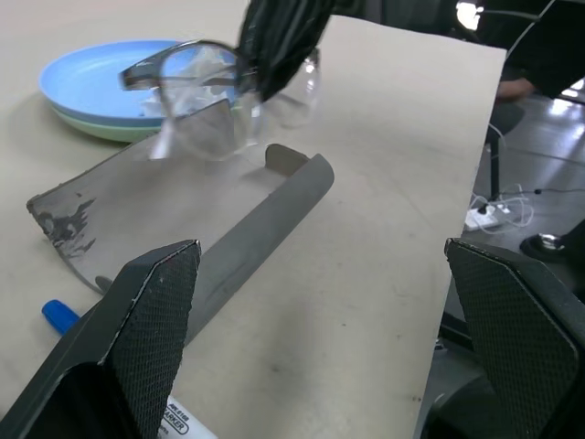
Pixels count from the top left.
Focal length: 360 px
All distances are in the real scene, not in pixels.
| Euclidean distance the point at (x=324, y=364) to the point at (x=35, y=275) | 6 in. |
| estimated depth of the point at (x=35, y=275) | 8 in. |
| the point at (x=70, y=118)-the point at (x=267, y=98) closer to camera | The point at (x=267, y=98). |
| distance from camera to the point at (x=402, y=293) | 8 in. |
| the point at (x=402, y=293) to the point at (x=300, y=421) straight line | 4 in. |
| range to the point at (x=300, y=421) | 6 in. |
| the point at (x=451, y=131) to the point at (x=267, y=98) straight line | 10 in. |
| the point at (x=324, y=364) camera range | 7 in. |
